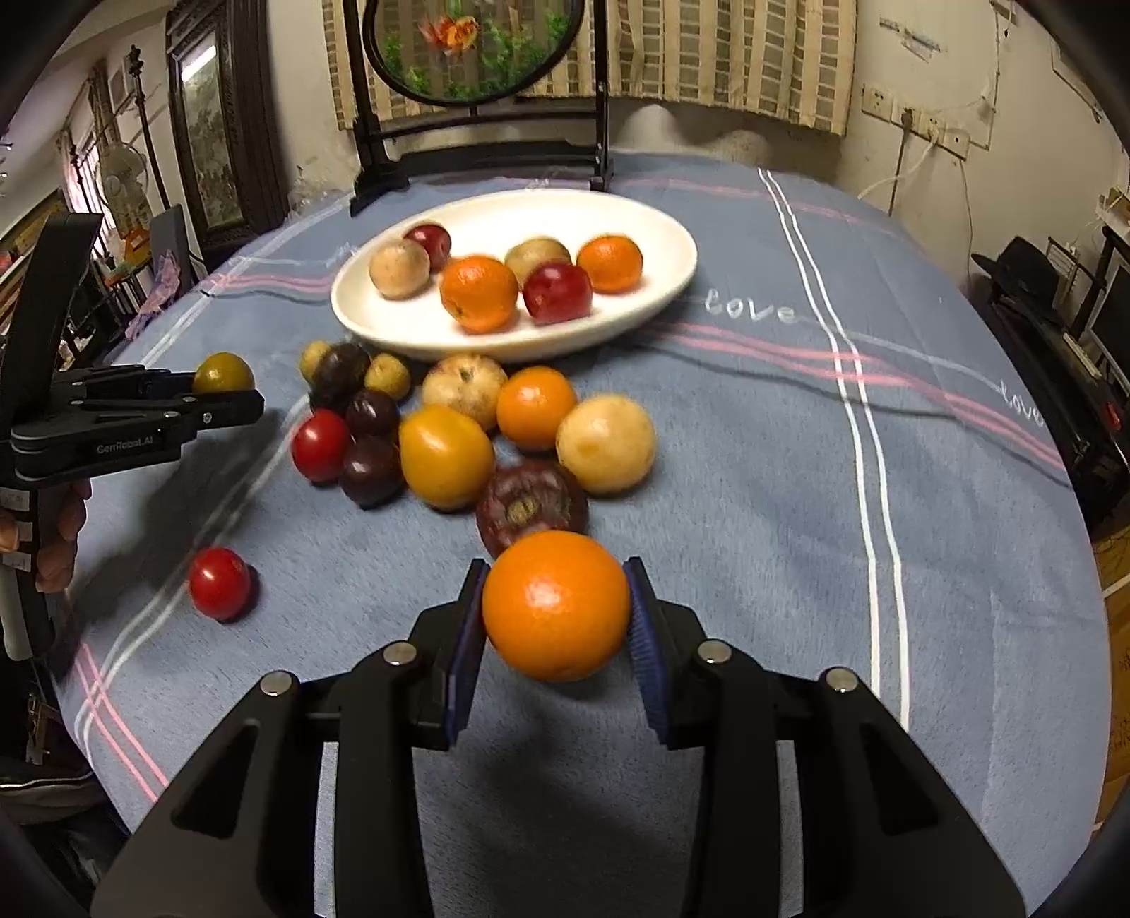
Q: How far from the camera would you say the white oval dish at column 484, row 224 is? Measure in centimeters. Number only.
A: 35.2
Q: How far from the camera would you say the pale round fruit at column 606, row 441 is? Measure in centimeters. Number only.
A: 15.6
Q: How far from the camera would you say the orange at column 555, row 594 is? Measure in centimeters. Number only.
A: 9.3
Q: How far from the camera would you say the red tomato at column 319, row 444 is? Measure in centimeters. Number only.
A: 17.4
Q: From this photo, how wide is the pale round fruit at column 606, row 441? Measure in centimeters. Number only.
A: 3.7
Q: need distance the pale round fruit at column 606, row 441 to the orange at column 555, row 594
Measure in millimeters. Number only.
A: 75
